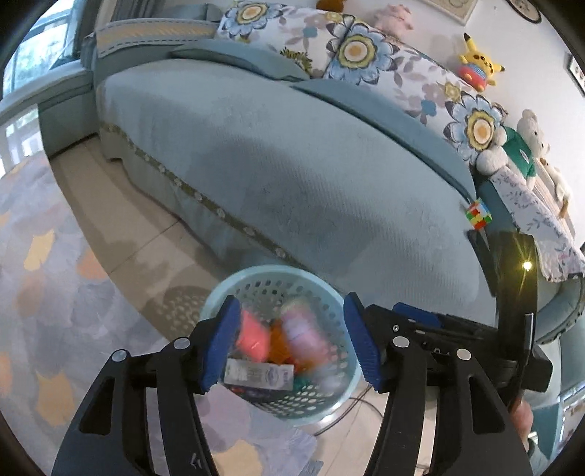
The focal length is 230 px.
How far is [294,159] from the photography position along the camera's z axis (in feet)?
1.17

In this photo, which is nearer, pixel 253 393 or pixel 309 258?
pixel 253 393

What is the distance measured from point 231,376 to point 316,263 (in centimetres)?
27.8

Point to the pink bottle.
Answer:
(304, 330)

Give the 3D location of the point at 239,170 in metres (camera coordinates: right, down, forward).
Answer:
(-0.101, -0.137, 0.405)

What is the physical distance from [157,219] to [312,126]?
55.6cm

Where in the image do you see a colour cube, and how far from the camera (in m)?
(478, 214), 0.418 m

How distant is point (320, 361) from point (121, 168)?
1000 millimetres

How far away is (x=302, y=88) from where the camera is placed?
22.92 inches

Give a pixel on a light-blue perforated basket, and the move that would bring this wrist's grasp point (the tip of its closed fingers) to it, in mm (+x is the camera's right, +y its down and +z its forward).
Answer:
(331,293), offset (72, 58, 273)

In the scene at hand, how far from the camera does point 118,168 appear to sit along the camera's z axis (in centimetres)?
70.1

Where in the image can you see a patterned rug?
(44, 293)

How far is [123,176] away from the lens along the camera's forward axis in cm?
68.9

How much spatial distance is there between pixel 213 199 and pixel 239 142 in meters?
0.16

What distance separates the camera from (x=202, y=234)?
591mm

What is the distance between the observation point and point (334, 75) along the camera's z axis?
0.69m

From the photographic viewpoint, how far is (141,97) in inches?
16.25

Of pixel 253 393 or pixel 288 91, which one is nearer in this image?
pixel 253 393

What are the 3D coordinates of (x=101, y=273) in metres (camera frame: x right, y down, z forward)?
(-0.164, 0.026, 0.139)

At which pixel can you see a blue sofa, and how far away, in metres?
(293, 165), 0.357 metres

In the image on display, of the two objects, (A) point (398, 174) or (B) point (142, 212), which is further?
(B) point (142, 212)

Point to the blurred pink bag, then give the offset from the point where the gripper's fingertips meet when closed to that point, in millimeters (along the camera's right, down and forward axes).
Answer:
(252, 337), offset (-80, 155, 289)

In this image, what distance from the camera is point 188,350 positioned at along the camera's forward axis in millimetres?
74
